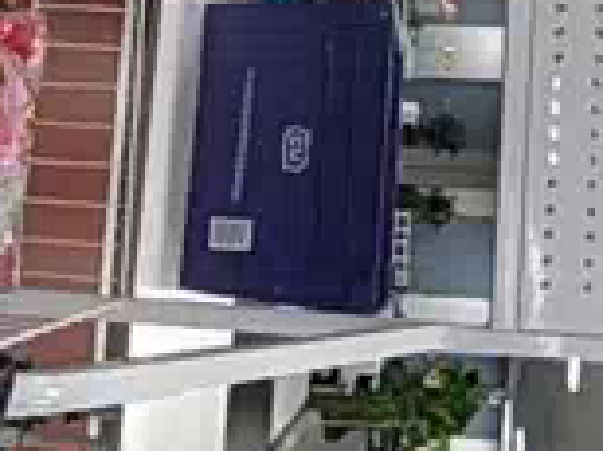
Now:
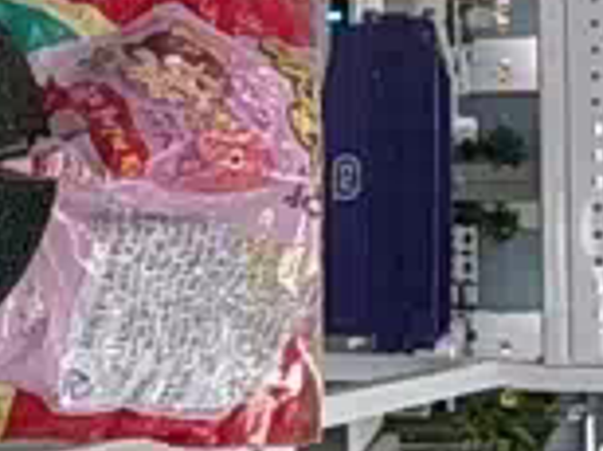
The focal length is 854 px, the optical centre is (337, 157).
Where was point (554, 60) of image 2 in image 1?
[518, 38]
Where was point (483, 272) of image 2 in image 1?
[416, 256]
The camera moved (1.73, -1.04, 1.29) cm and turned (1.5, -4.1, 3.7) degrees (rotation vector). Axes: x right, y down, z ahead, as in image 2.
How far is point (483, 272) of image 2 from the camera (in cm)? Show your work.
In image 1: (416, 256)
Lens distortion: small
With the camera's turn undone = (416, 256) rotated by (-1.5, 4.1, -3.7) degrees = (486, 272)
Disparity in x = 486 - 483 = 3 px, too small to triangulate
Estimated depth ≈ 1278.6 cm
